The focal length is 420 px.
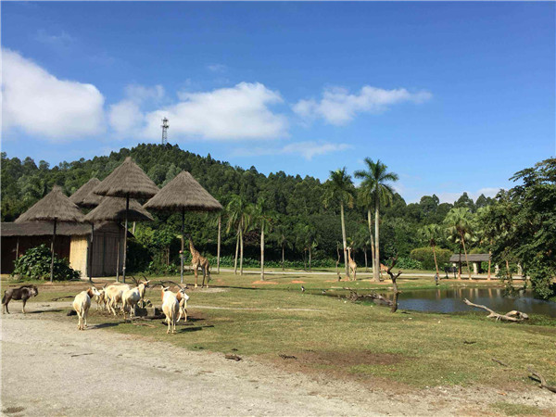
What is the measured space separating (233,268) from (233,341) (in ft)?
196

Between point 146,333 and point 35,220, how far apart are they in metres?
21.4

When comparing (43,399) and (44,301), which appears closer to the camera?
(43,399)

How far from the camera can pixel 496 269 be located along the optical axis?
5741 cm

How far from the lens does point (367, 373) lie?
27.3ft

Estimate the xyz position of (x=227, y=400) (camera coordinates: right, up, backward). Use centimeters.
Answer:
(-77, -294, -649)

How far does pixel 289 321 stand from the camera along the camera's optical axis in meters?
14.9

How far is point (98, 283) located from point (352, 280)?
81.6 ft

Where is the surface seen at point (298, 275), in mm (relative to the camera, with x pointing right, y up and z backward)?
(2531, -8156, -51562)

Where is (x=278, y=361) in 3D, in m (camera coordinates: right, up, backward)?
(0.01, -3.29, -9.10)

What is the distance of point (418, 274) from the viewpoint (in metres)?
60.1

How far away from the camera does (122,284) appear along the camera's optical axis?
49.5 feet

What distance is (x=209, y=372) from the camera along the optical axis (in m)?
8.07

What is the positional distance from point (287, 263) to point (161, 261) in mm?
36434

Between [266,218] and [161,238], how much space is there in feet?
39.5

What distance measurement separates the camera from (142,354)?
373 inches

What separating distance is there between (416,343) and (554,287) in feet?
57.2

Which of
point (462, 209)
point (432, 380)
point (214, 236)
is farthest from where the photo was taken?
point (214, 236)

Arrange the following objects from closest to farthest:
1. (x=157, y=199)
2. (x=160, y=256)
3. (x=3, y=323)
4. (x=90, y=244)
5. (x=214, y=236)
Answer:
(x=3, y=323)
(x=157, y=199)
(x=90, y=244)
(x=160, y=256)
(x=214, y=236)

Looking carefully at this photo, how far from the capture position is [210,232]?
245 feet

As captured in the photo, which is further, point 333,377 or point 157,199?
point 157,199

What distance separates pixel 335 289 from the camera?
33.0 m
